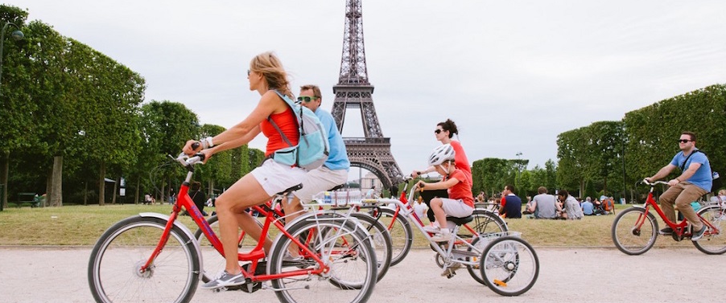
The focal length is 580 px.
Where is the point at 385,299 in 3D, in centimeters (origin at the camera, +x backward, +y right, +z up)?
(-504, 20, -128)

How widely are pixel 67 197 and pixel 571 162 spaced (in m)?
46.0

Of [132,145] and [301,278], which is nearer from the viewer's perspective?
[301,278]

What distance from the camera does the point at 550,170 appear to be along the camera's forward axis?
80108mm

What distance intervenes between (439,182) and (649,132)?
3996cm

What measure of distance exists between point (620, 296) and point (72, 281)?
5.23 metres

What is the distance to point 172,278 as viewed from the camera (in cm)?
395

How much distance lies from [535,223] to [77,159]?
25.0m

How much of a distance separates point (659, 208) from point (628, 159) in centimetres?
3830

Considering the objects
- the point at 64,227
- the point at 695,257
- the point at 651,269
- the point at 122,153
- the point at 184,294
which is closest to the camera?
the point at 184,294

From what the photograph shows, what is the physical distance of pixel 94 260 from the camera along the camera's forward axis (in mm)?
3939

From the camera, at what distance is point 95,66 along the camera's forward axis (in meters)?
29.4

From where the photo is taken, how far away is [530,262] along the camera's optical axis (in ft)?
17.8

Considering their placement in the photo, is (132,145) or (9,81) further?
(132,145)

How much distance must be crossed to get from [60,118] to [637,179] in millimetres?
39522

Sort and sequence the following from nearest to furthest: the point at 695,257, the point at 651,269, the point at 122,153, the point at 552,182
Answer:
the point at 651,269, the point at 695,257, the point at 122,153, the point at 552,182

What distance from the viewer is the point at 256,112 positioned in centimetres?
408

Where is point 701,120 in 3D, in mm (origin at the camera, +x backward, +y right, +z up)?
(-37126, 21302, 1923)

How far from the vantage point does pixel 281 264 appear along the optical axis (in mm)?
4102

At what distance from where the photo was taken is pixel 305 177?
4332 millimetres

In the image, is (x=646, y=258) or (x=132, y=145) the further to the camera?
(x=132, y=145)

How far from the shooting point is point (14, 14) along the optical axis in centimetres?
2367

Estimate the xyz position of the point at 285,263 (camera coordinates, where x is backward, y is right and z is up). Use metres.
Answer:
(-4.15, -0.55, -0.80)
